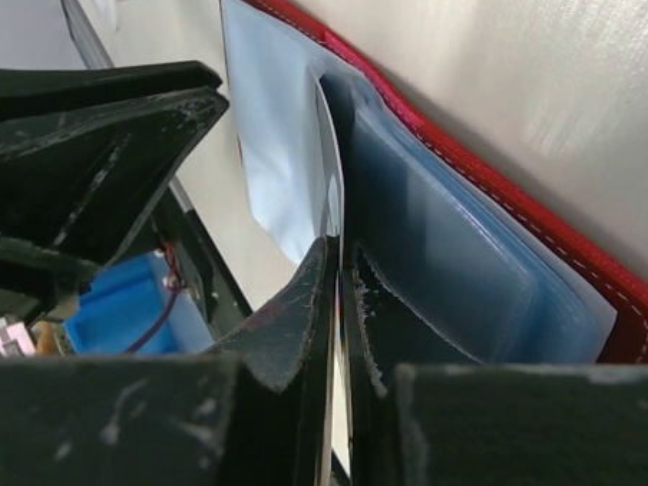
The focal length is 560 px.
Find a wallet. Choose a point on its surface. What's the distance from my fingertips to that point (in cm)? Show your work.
Where the fingertips would meet: at (342, 248), depth: about 14.9 cm
Wallet: at (346, 164), depth: about 14.4 cm
Forward = object depth - fingertip depth = 14.4 - 14.9 = -0.5 cm
Right of the fingertips: about 0.1 cm
Down from the fingertips: about -2.2 cm
Straight-line distance = sqrt(forward^2 + right^2 + down^2) = sqrt((-0.5)^2 + 0.1^2 + (-2.2)^2) = 2.3 cm
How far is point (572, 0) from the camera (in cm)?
7.7
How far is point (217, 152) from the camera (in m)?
0.290
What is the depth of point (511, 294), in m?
0.100
